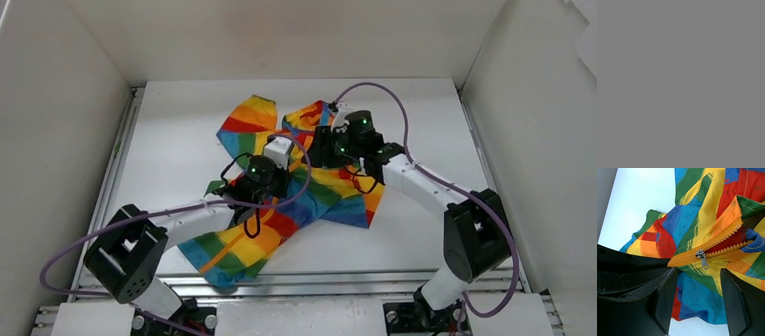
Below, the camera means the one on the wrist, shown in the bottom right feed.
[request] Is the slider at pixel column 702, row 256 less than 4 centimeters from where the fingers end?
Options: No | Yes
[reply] Yes
